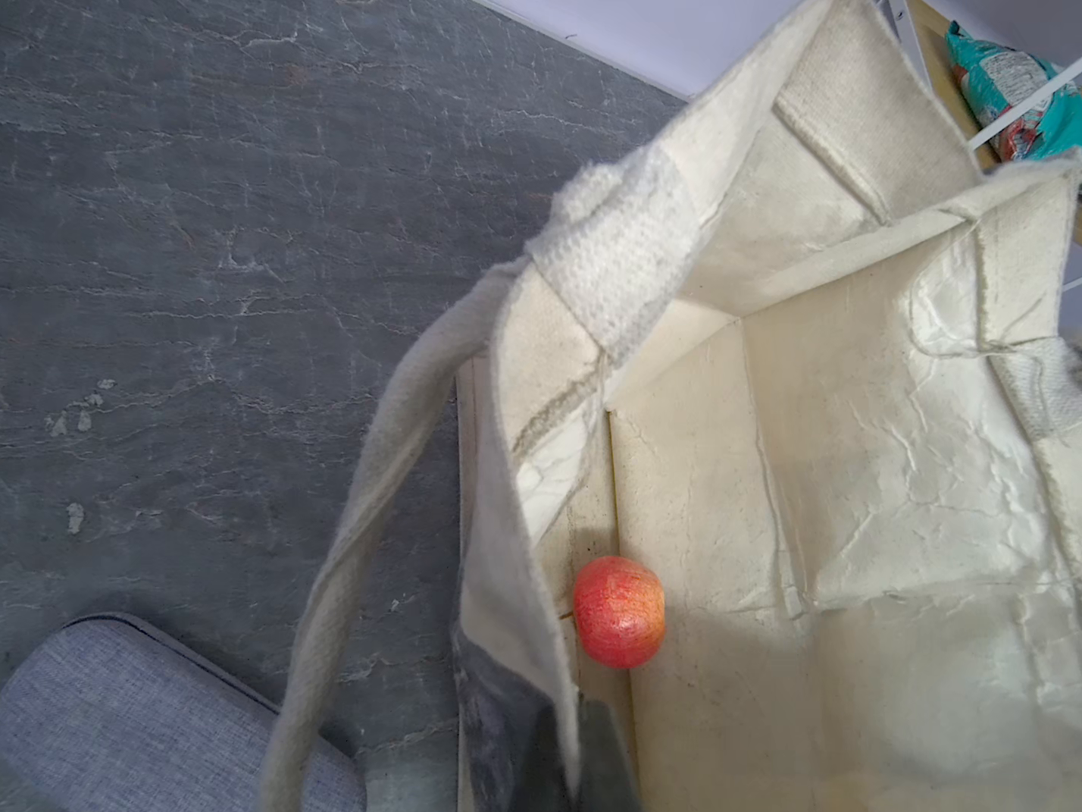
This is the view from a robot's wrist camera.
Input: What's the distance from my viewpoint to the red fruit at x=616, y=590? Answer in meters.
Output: 0.298
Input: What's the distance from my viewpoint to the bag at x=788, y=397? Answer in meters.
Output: 0.286
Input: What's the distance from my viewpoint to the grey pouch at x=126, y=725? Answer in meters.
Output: 0.217
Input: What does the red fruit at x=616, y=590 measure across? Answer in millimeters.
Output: 53
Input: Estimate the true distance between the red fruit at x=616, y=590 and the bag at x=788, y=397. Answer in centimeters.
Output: 14.1
